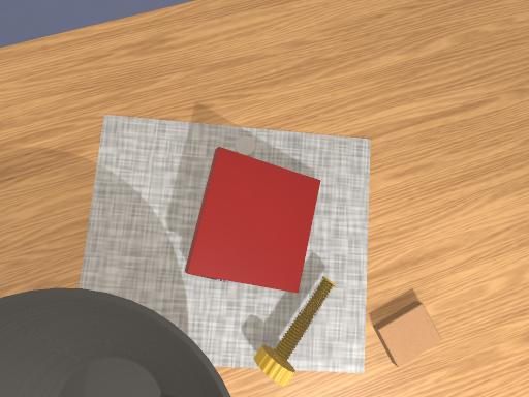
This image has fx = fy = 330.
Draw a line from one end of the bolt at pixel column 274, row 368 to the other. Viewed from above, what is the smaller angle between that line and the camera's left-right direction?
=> 54°
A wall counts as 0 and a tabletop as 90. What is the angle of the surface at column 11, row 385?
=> 42°
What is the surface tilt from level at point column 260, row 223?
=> 19°
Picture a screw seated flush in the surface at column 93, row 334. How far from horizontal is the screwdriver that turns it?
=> 43°
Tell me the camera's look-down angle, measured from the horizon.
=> 81°
